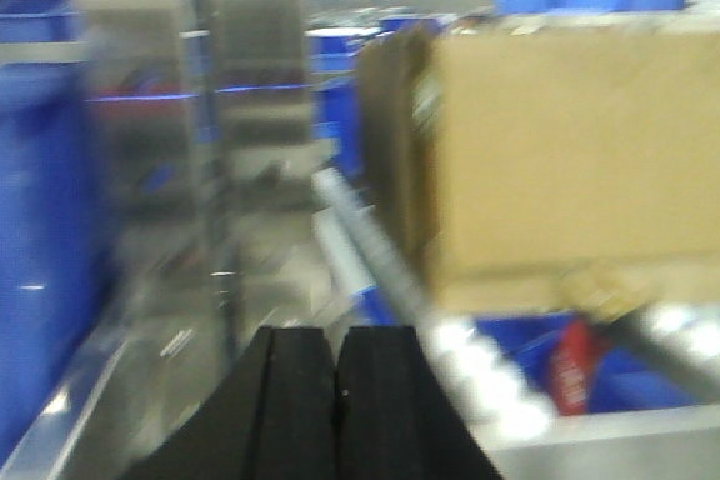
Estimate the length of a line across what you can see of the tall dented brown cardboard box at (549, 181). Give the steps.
True span ~ 18.5 cm
Edge pixels: (548, 28), (551, 306)
Span in the image = sqrt((551 - 548)**2 + (306 - 28)**2) = 278 px
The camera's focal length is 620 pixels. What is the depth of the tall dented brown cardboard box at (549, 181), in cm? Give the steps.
Depth = focal length * true span / span in the image = 620 * 18.5 / 278 = 41.3 cm
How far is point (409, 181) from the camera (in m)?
0.443
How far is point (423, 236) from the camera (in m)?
0.433
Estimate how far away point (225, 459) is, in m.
0.076
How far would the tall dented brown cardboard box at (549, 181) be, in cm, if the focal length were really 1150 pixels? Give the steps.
Depth = focal length * true span / span in the image = 1150 * 18.5 / 278 = 76.5 cm
